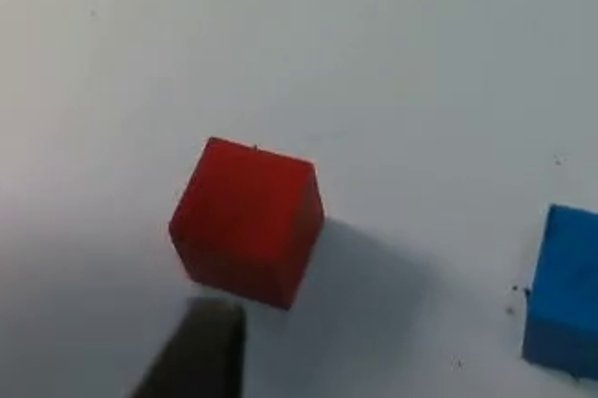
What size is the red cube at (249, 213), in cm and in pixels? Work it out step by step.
True span ≈ 6.4 cm
Edges: (224, 289), (269, 153)
Apparent span = √((269 − 224)² + (289 − 153)²) = 143 px
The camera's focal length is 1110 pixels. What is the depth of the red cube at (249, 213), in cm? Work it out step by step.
Distance = focal length × true span / apparent span = 1110 × 6.4 / 143 = 49.7 cm
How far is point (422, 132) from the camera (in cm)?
54.0
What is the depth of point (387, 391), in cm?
47.0
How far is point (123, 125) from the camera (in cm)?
56.5
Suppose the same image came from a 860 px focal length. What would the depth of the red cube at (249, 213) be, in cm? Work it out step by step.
Distance = focal length × true span / apparent span = 860 × 6.4 / 143 = 38.5 cm
